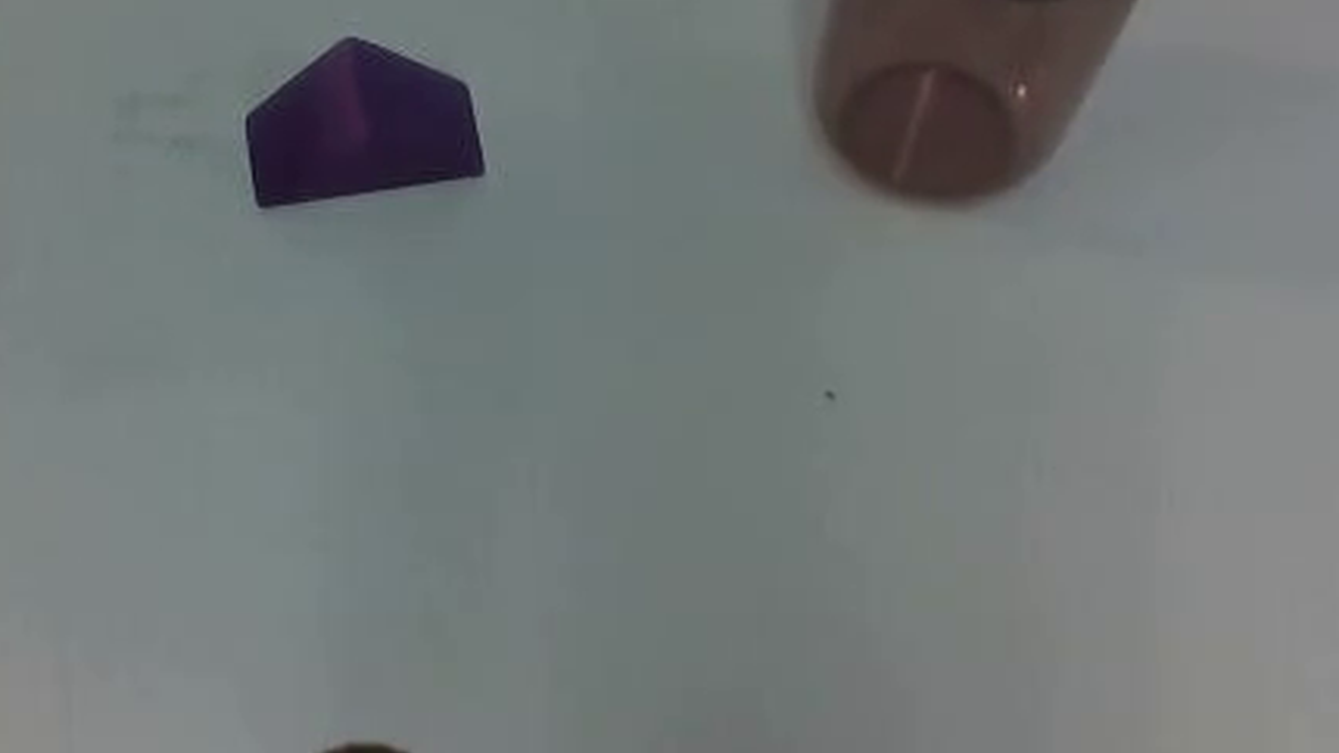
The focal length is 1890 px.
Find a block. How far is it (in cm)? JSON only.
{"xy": [365, 129], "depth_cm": 46.0}
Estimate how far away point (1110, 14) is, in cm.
40.2
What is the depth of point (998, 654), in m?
0.43
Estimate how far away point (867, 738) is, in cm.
41.8
